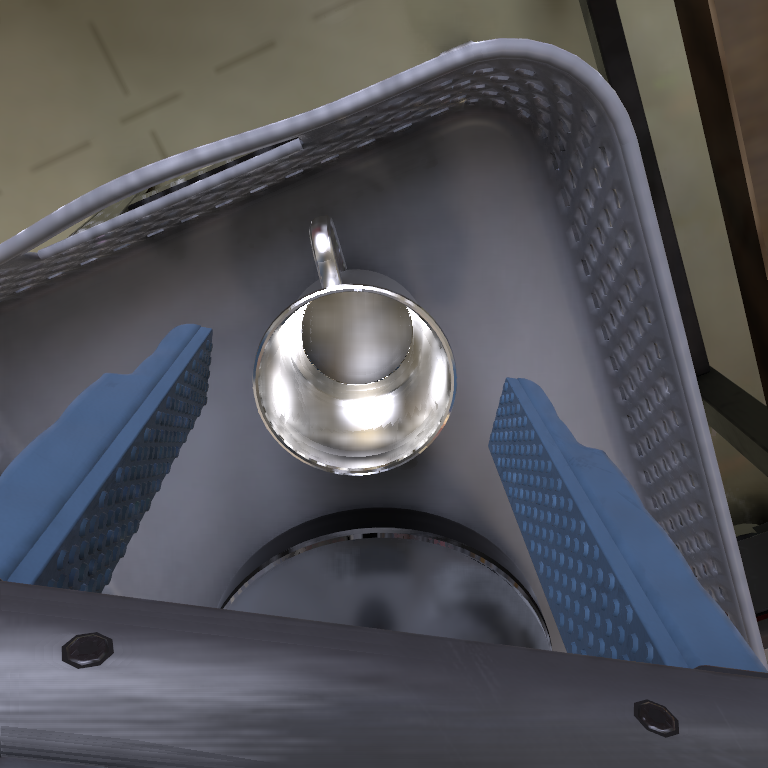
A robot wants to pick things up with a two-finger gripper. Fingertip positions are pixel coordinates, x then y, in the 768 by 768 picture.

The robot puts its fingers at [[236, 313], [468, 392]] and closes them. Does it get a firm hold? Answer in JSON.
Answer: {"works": true}

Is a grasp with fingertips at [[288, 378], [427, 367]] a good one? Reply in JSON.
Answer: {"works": false, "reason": "too_narrow"}

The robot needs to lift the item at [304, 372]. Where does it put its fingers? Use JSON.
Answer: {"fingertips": [[231, 349], [479, 357]]}

